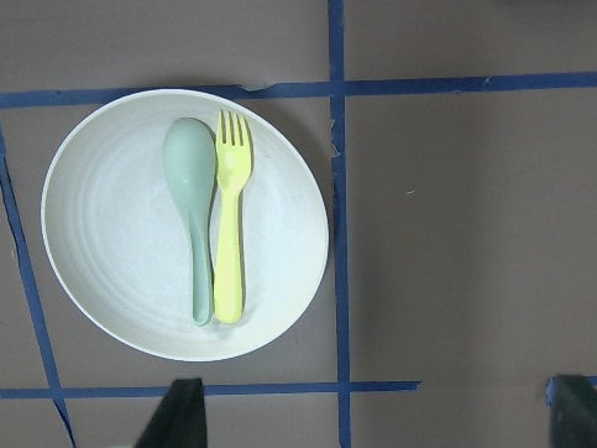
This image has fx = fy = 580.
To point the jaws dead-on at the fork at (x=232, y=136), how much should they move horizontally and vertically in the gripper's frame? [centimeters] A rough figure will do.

Correction is 9 cm left and 6 cm up.

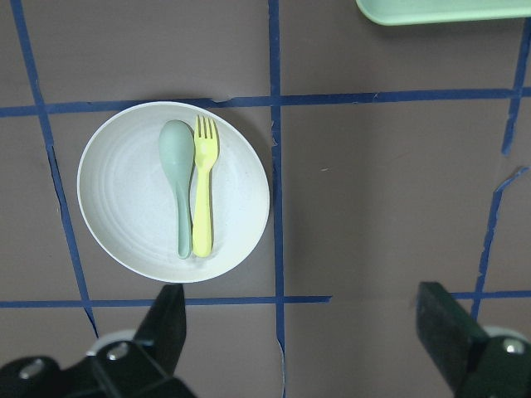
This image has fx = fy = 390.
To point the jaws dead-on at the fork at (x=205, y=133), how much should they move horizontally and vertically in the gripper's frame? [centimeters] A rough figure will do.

Correction is 8 cm left and 5 cm up.

